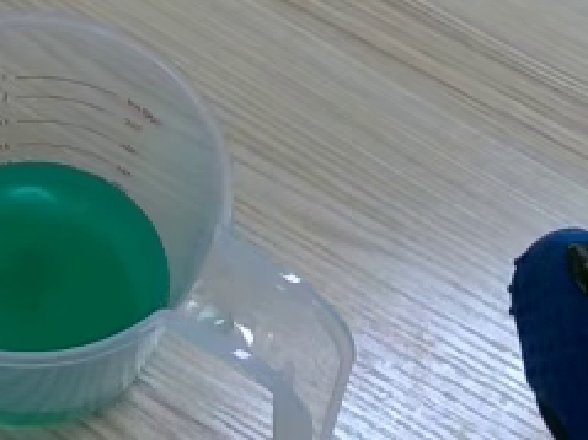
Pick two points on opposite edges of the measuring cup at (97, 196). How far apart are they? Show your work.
Physical size ≈ 10.4 cm
Endpoints: (38, 418), (137, 48)
Size in the image = √((137 - 38)² + (418 - 48)²) = 383 px
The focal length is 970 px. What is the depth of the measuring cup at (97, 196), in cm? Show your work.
Distance from the camera = focal length · physical size / size in the image = 970 · 10.4 / 383 = 26.3 cm
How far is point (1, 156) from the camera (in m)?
0.270
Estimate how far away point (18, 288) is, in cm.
26.9
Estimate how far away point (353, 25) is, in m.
0.379
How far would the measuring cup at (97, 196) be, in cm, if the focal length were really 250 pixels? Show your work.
Distance from the camera = focal length · physical size / size in the image = 250 · 10.4 / 383 = 6.8 cm
